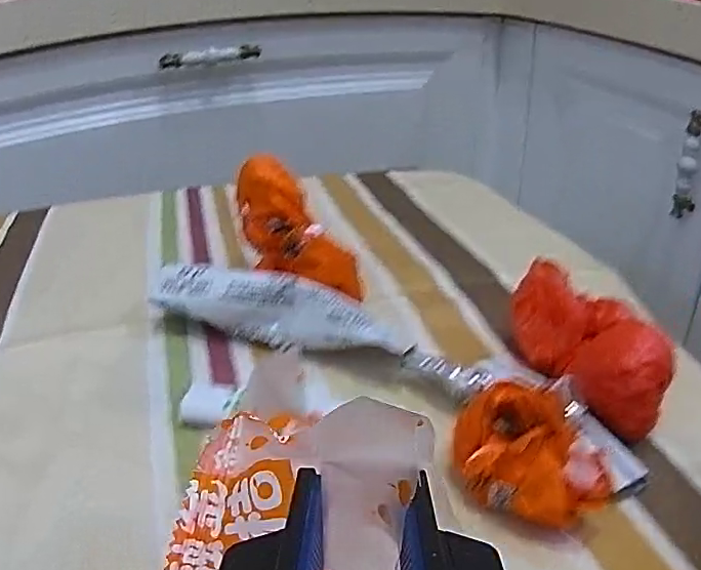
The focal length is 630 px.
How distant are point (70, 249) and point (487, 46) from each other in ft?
2.146

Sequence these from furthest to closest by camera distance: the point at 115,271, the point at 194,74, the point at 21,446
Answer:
the point at 194,74 → the point at 115,271 → the point at 21,446

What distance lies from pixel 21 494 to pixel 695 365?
1.040 feet

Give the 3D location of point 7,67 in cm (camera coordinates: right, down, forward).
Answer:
(-37.6, -24.6, 59.5)

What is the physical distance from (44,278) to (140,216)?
10.4 centimetres

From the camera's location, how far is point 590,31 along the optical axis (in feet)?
2.191

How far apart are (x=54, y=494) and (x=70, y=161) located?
554mm

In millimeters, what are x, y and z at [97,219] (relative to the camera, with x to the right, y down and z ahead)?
(-192, -52, 454)

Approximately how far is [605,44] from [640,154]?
0.457 ft

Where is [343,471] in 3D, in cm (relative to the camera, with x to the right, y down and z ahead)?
(-0.1, 3.8, 12.5)

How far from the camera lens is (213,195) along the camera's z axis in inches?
19.31

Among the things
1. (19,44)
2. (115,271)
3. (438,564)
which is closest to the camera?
(438,564)

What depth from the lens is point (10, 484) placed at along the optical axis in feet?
0.710

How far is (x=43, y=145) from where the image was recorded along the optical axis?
652mm

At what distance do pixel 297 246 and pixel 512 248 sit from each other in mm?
157

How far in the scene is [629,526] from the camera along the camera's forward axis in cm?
20.0

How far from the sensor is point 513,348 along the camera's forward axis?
303mm

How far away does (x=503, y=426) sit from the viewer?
215mm

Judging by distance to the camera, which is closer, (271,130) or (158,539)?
(158,539)

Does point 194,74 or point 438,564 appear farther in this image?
point 194,74

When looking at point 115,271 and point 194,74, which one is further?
point 194,74

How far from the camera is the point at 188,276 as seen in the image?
0.305 meters

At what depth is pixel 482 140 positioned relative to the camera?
909mm
